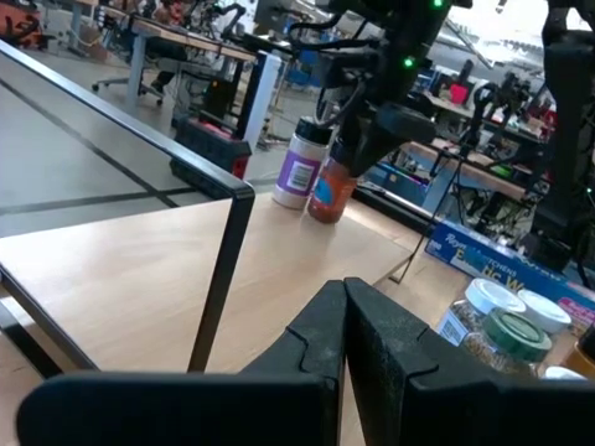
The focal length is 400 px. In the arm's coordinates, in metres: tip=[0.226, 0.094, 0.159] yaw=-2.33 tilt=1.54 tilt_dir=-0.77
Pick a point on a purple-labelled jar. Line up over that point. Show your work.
Purple-labelled jar: pixel (300, 161)
Where the gripper would land: below the picture
Offset right in the picture ≈ 0.001 m
Offset up in the picture ≈ 0.388 m
Picture right, in the arm's axes = (cos(yaw), sin(yaw)) = (cos(-2.33), sin(-2.33)) = (-0.688, -0.725)
Picture up, in the arm's axes = (-sin(yaw), cos(yaw)) = (0.725, -0.688)
Move = offset right * picture right + offset up * picture up = 0.001 * (-0.688, -0.725) + 0.388 * (0.725, -0.688) = (0.281, -0.268) m
Target = tip + move = (0.226, 0.094) + (0.281, -0.268) = (0.507, -0.174) m
Distance to move = sqrt(0.281^2 + (-0.268)^2) = 0.388 m
Lined up before moving (within 0.02 m)? 0.388 >= 0.02, so no
